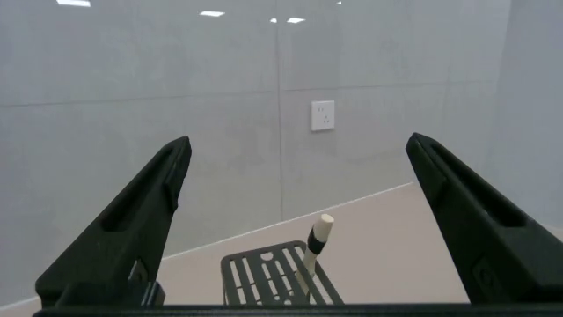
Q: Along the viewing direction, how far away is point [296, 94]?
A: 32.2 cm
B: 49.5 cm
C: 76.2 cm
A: C: 76.2 cm
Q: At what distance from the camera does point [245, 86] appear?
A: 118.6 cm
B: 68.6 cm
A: B: 68.6 cm
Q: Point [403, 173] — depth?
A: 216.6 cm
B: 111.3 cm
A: B: 111.3 cm
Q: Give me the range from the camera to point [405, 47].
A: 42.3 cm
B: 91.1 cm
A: B: 91.1 cm
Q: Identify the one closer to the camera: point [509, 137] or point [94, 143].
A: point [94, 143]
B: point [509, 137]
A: A: point [94, 143]
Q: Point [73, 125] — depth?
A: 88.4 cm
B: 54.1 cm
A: B: 54.1 cm
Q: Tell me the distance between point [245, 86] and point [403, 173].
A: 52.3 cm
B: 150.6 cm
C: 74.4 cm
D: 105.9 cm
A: C: 74.4 cm
